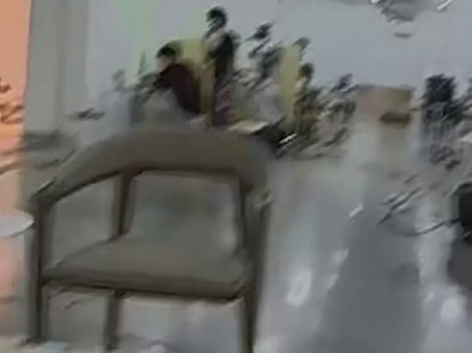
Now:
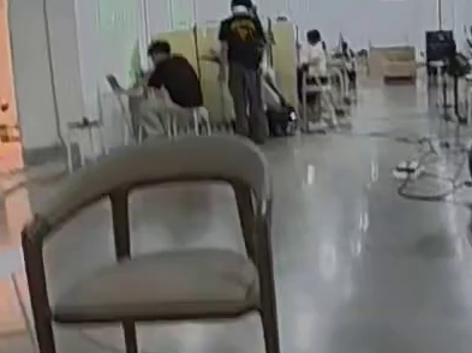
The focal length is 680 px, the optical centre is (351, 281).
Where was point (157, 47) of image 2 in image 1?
[167, 51]
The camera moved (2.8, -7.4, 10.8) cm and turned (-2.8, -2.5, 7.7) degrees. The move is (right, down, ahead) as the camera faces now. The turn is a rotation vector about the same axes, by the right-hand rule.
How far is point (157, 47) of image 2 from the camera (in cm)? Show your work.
Same point in image 1: (167, 51)
Lens distortion: too large to triangulate
Depth by eye ~ 628.8 cm
